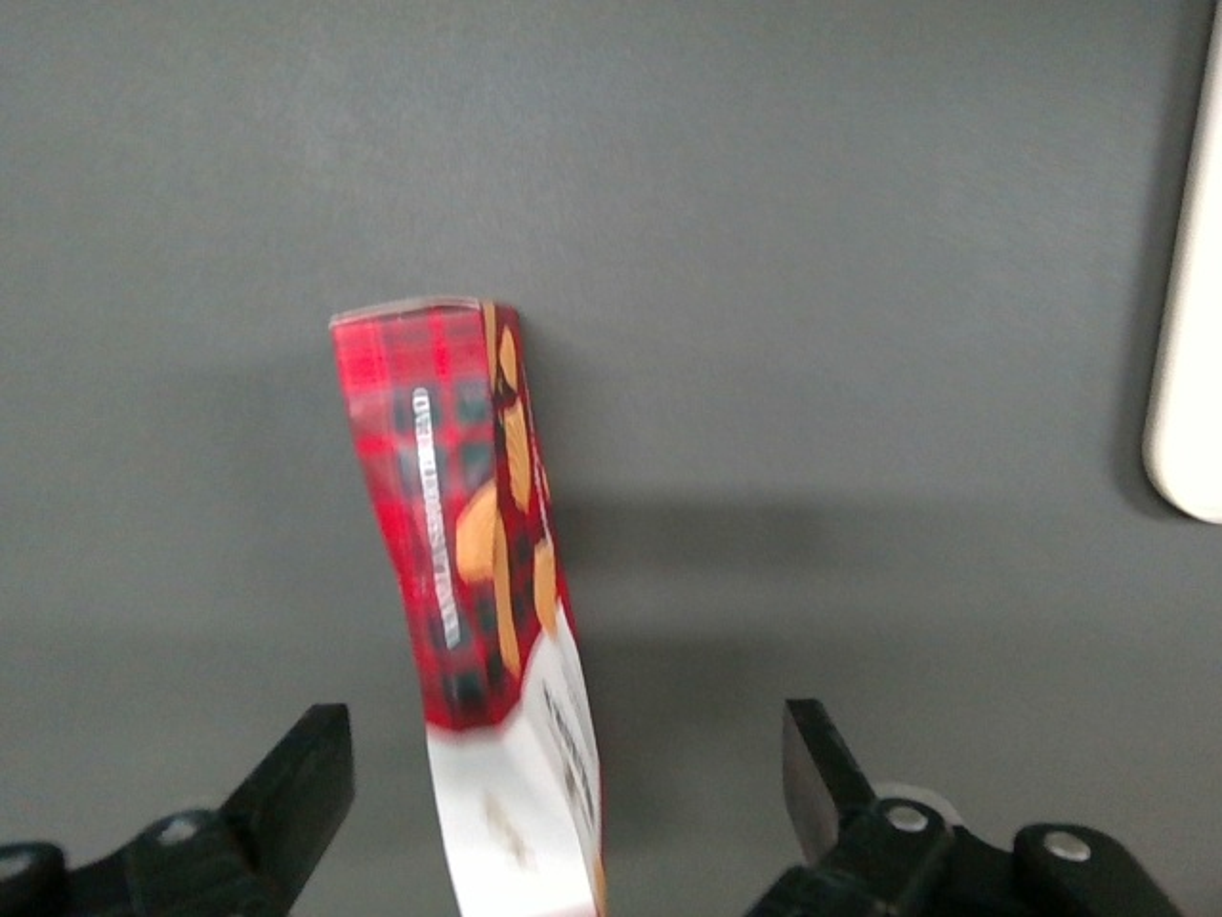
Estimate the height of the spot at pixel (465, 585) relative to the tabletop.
about 11.1 cm
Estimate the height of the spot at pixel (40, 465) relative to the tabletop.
about 0.0 cm
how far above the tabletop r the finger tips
about 14.9 cm
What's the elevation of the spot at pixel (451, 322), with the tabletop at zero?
about 10.8 cm
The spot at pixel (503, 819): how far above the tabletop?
about 10.5 cm
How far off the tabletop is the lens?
about 30.2 cm
